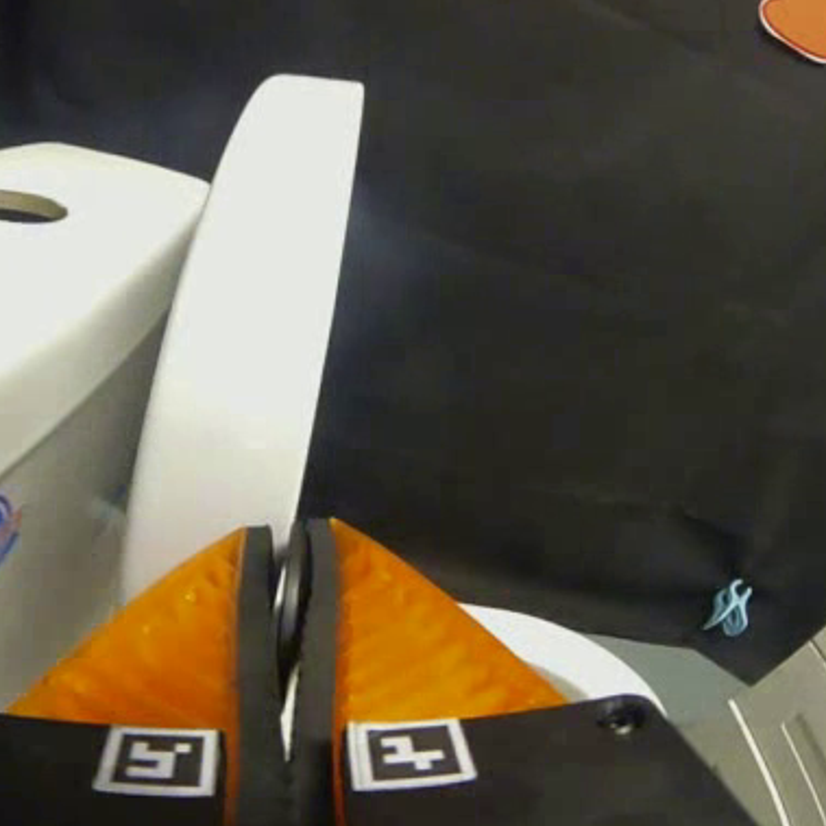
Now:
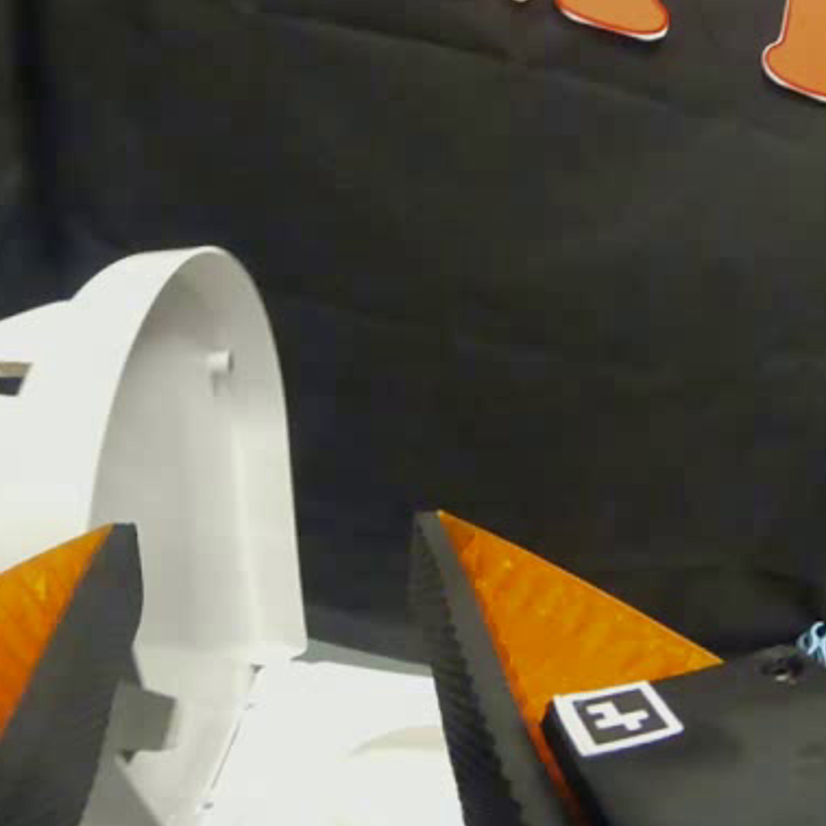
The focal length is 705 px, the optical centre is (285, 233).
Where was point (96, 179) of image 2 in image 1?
[66, 40]
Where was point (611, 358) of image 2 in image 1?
[570, 277]
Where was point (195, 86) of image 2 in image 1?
out of view
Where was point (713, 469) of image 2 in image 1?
[655, 404]
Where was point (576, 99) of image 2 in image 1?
[572, 15]
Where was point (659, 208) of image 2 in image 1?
[638, 134]
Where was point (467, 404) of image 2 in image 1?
[420, 308]
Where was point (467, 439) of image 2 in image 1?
[416, 344]
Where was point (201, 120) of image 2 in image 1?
out of view
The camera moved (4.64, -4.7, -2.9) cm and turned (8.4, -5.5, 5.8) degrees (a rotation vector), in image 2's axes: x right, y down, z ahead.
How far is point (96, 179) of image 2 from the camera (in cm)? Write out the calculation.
Match in image 1: (66, 40)
Lens distortion: too large to triangulate
Estimated depth ≈ 111.3 cm
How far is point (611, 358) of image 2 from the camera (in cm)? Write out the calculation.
Match in image 1: (570, 277)
Lens distortion: too large to triangulate
Estimated depth ≈ 100.0 cm
